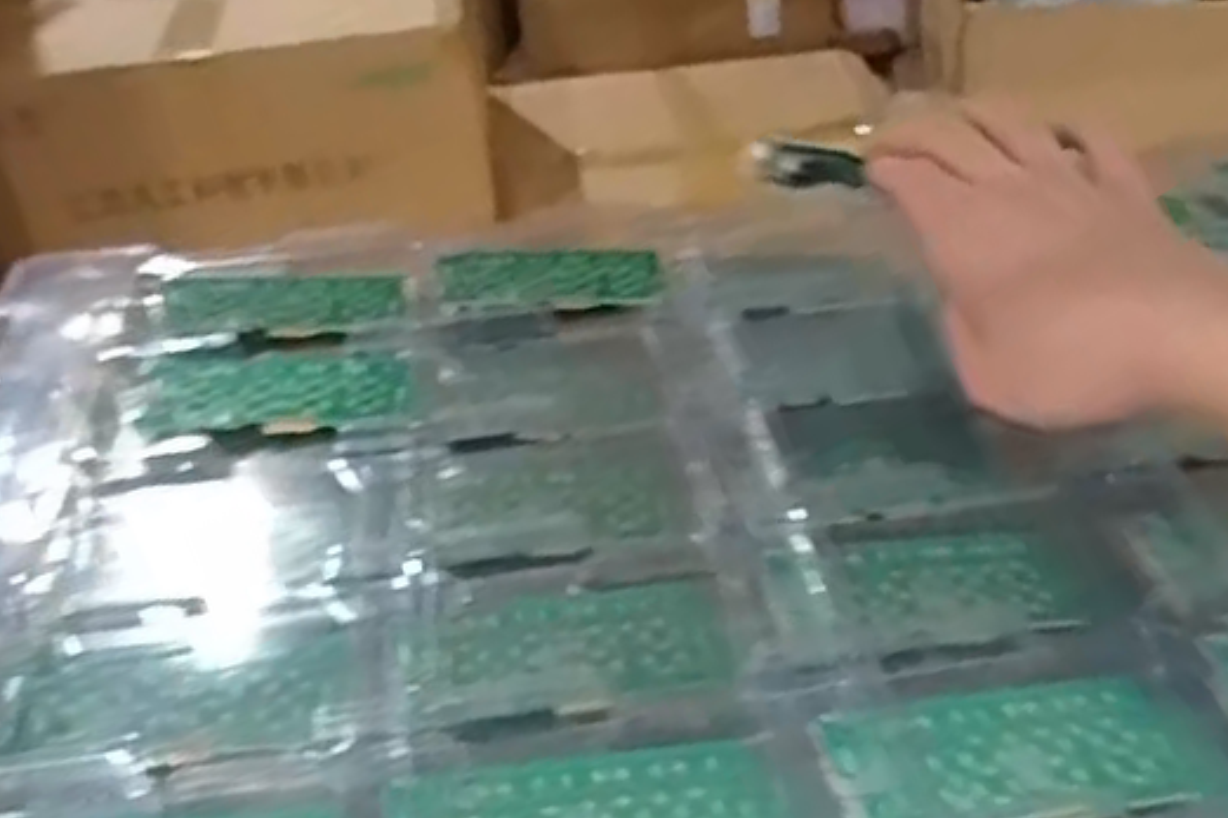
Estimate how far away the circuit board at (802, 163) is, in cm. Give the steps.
Edges: (751, 162), (866, 168)
True span ≈ 4.2 cm
Apparent span = sqrt((866 - 751)^2 + (168 - 162)^2) = 115 px
Focal length ≈ 1380 px
Depth = focal length * true span / apparent span = 1380 * 4.2 / 115 = 50.4 cm
